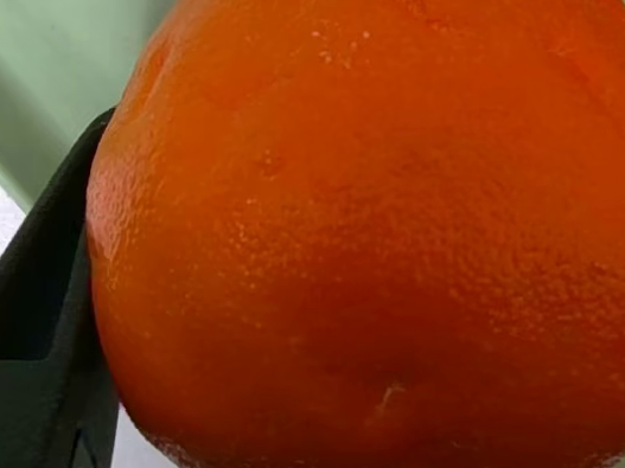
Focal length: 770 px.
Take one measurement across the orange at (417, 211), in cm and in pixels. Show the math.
Physical span ≈ 6.4 cm
Endpoints: (171, 457), (624, 5)
Apparent span = √((624 - 171)² + (457 - 5)²) = 640 px
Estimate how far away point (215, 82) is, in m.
0.072
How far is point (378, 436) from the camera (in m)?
0.069
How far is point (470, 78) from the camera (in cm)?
6.9
